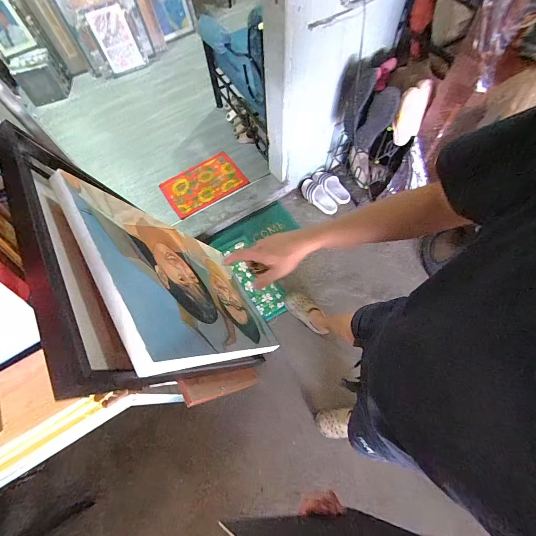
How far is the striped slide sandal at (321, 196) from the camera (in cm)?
172.3
